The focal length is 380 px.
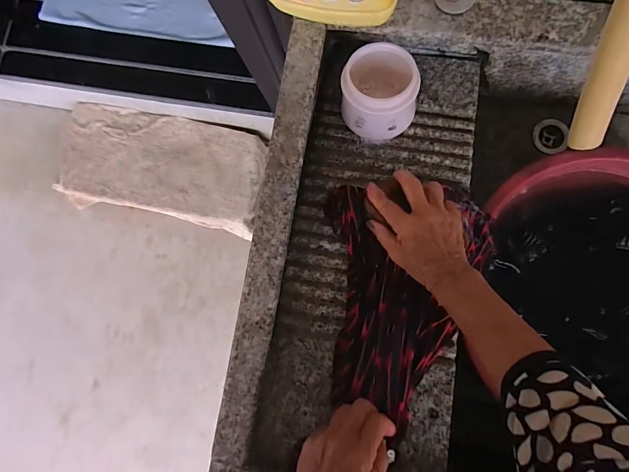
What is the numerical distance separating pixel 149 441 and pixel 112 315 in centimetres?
39.5

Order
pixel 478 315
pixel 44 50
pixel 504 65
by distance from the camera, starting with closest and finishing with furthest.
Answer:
1. pixel 478 315
2. pixel 504 65
3. pixel 44 50

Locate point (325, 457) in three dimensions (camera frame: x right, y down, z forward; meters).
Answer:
(0.011, 0.201, 0.354)

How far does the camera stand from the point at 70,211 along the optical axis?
4.155ft

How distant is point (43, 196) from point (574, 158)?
1509 mm

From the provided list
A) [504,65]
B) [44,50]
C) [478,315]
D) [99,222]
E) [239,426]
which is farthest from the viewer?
[99,222]

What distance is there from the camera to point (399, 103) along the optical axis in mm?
447

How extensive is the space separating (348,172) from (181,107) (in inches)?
31.34

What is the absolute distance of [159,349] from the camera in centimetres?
123.1

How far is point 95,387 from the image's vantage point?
4.011 feet

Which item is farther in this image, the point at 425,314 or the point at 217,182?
the point at 217,182

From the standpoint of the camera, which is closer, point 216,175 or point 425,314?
point 425,314

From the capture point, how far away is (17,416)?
4.153 feet

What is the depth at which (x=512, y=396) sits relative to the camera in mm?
299

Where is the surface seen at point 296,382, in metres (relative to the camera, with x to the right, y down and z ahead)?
(-0.019, 0.164, 0.436)

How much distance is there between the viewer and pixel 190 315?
124.3cm

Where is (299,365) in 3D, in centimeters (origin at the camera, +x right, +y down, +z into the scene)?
(-1.5, 14.8, 44.1)

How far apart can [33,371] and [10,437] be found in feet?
0.715

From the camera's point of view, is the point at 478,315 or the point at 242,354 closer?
the point at 478,315

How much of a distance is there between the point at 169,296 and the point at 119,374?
0.274 m

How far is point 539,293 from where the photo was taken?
1.609 feet

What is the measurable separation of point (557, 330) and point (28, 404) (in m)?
1.481

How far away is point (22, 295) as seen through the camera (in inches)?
49.98
